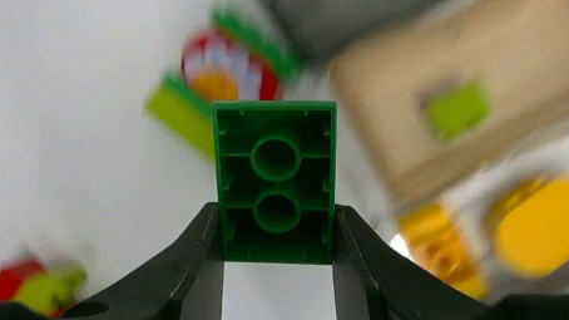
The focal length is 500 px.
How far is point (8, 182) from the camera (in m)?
0.343
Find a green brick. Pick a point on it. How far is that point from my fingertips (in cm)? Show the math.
Where the fingertips would meet: at (279, 217), depth ≈ 14.9 cm
Green brick: at (275, 146), depth ≈ 14.6 cm
Forward = object depth - fingertip depth = 14.6 - 14.9 = -0.3 cm
Right of the fingertips ≈ -0.1 cm
Down from the fingertips ≈ -2.1 cm
Total distance = sqrt(forward^2 + right^2 + down^2) = sqrt((-0.3)^2 + (-0.1)^2 + (-2.1)^2) = 2.1 cm
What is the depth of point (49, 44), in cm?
34.6
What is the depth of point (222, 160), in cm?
14.1
